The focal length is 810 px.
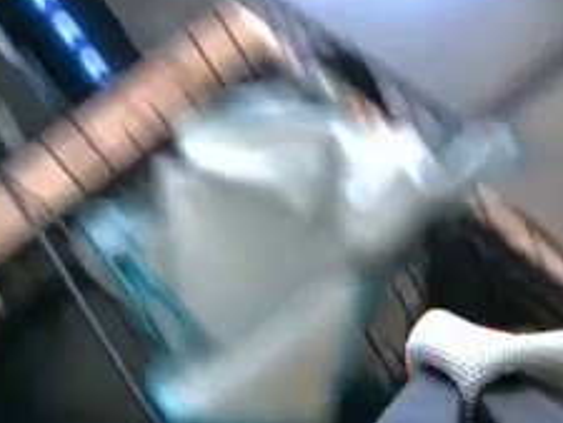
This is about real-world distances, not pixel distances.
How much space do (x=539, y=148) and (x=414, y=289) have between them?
129.0 centimetres

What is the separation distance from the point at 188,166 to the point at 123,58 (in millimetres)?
1992

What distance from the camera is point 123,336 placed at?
62.4 cm

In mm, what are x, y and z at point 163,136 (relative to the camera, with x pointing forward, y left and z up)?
(714, 95, 62)

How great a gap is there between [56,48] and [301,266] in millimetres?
2101

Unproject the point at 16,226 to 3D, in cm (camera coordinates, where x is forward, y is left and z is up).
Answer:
(70.9, 21.4, -1.4)

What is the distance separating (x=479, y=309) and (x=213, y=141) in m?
0.200

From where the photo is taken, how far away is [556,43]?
1.883 metres

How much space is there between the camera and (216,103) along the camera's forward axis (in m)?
0.708

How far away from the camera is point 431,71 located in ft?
6.563

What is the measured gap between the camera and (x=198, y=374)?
15.47 inches

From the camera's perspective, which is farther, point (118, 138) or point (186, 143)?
point (118, 138)

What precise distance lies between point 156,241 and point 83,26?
1.988m

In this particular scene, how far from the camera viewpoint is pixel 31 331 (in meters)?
0.675

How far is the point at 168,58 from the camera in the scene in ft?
2.604

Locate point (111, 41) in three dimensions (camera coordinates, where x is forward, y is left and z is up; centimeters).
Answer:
(242.8, 46.4, 47.3)

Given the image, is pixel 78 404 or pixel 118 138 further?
pixel 118 138

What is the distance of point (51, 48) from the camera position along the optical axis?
2350mm

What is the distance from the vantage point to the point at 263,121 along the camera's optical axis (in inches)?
21.19
